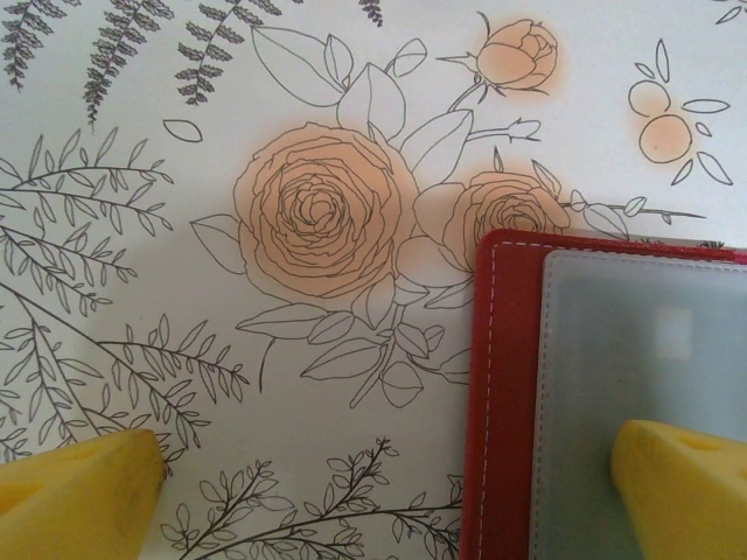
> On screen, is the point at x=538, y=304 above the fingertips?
yes
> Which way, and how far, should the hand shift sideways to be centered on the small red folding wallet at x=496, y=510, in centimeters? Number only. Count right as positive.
2.3
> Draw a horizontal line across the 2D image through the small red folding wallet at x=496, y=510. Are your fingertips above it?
yes
